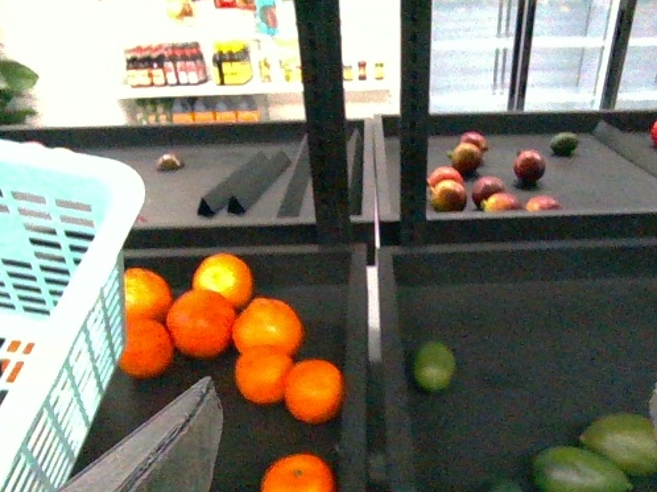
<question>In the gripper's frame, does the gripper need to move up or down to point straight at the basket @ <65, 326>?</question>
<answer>Down.</answer>
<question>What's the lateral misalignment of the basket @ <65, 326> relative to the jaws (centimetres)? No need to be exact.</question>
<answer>Left by 19 centimetres.</answer>
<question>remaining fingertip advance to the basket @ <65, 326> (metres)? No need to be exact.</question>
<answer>0.17 metres.</answer>
